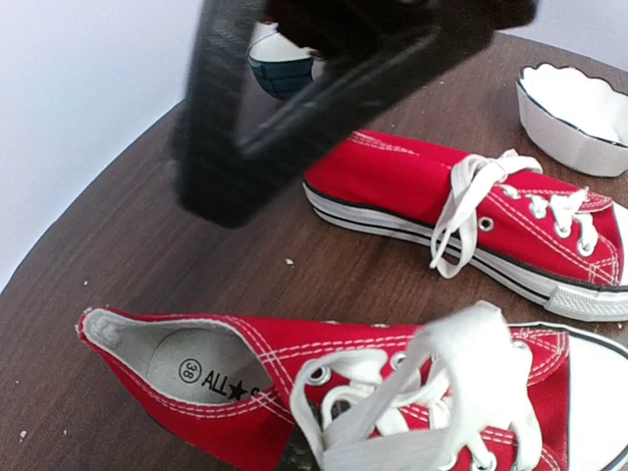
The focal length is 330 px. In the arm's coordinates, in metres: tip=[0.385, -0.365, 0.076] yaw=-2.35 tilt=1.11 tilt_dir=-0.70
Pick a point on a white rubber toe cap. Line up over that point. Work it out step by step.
White rubber toe cap: pixel (596, 362)
Spot straight below the gripper: (347, 435)
Error right in the image ~ 0.110 m
Error up in the image ~ 0.007 m
Image right, in the arm's axes = (cos(yaw), sin(yaw)) = (cos(-2.35), sin(-2.35)) = (-0.703, -0.711)
Image up, in the arm's axes = (-sin(yaw), cos(yaw)) = (0.711, -0.703)
Move = error right * image right + error up * image up = 0.110 * (-0.703, -0.711) + 0.007 * (0.711, -0.703) = (-0.072, -0.083) m
Goal = tip + move = (0.385, -0.365) + (-0.072, -0.083) = (0.313, -0.448) m
Length of the move = sqrt((-0.072)**2 + (-0.083)**2) = 0.110 m
Lined up before the move (within 0.02 m)? 0.110 >= 0.02, so no
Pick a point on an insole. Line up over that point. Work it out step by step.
Insole: pixel (199, 365)
Spot straight below the gripper: (347, 435)
Error right in the image ~ -0.071 m
Error up in the image ~ 0.031 m
Image right, in the arm's axes = (cos(yaw), sin(yaw)) = (cos(-2.35), sin(-2.35)) = (-0.703, -0.711)
Image up, in the arm's axes = (-sin(yaw), cos(yaw)) = (0.711, -0.703)
Move = error right * image right + error up * image up = -0.071 * (-0.703, -0.711) + 0.031 * (0.711, -0.703) = (0.072, 0.029) m
Goal = tip + move = (0.385, -0.365) + (0.072, 0.029) = (0.457, -0.336) m
Length of the move = sqrt(0.072**2 + 0.029**2) = 0.078 m
Lined up before the move (within 0.02 m)? 0.078 >= 0.02, so no
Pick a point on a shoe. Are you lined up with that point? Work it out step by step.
Shoe: pixel (550, 237)
Spot straight below the gripper: (347, 435)
Error right in the image ~ 0.108 m
Error up in the image ~ 0.070 m
Image right, in the arm's axes = (cos(yaw), sin(yaw)) = (cos(-2.35), sin(-2.35)) = (-0.703, -0.711)
Image up, in the arm's axes = (-sin(yaw), cos(yaw)) = (0.711, -0.703)
Move = error right * image right + error up * image up = 0.108 * (-0.703, -0.711) + 0.070 * (0.711, -0.703) = (-0.026, -0.126) m
Goal = tip + move = (0.385, -0.365) + (-0.026, -0.126) = (0.359, -0.491) m
Length of the move = sqrt((-0.026)**2 + (-0.126)**2) = 0.129 m
Lined up (within 0.02 m)? 0.129 >= 0.02, so no
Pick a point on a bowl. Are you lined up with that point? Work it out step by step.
Bowl: pixel (574, 117)
Spot straight below the gripper: (347, 435)
Error right in the image ~ 0.235 m
Error up in the image ~ 0.228 m
Image right, in the arm's axes = (cos(yaw), sin(yaw)) = (cos(-2.35), sin(-2.35)) = (-0.703, -0.711)
Image up, in the arm's axes = (-sin(yaw), cos(yaw)) = (0.711, -0.703)
Move = error right * image right + error up * image up = 0.235 * (-0.703, -0.711) + 0.228 * (0.711, -0.703) = (-0.003, -0.327) m
Goal = tip + move = (0.385, -0.365) + (-0.003, -0.327) = (0.382, -0.692) m
Length of the move = sqrt((-0.003)**2 + (-0.327)**2) = 0.327 m
Lined up (within 0.02 m)? 0.327 >= 0.02, so no
